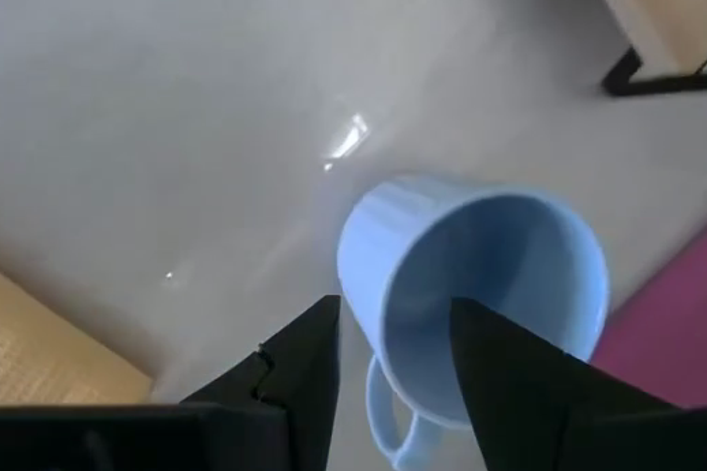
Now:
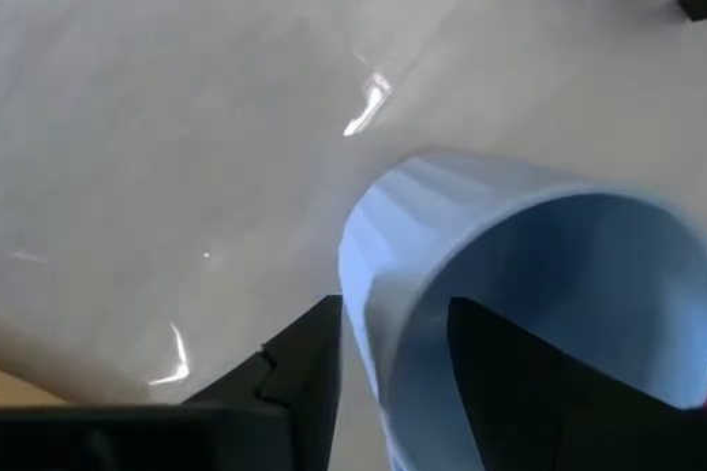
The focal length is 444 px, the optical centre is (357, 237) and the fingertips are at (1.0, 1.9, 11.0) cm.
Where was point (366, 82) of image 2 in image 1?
[347, 123]
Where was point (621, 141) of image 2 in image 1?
[558, 183]
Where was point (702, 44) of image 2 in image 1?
[624, 117]
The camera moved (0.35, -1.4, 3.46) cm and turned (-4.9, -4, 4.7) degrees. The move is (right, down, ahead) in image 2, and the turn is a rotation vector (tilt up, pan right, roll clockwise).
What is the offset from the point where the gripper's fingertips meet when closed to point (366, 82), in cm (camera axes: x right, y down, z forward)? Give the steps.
Same point in image 1: (347, 123)
Lens distortion: small
Without the rotation = (347, 123) rotated by (4.9, 4, -4.7) degrees = (367, 81)
Parallax in x = 367 − 366 = 1 px, too small to triangulate
Depth by eye ≈ 18.7 cm
Right of the camera = (x − centre x) × depth / focal length = (366 − 357) × 18.7 / 444 = 0.4 cm
Down from the camera = (y − centre y) × depth / focal length = (82 − 237) × 18.7 / 444 = -6.5 cm
From the fingertips = (right, down, depth) − fingertips = (0.4, -6.5, 18.7) − (1.0, 1.9, 11.0) = (-0.6, -8.4, 7.7) cm
Would closing now pinch that exact spot? no
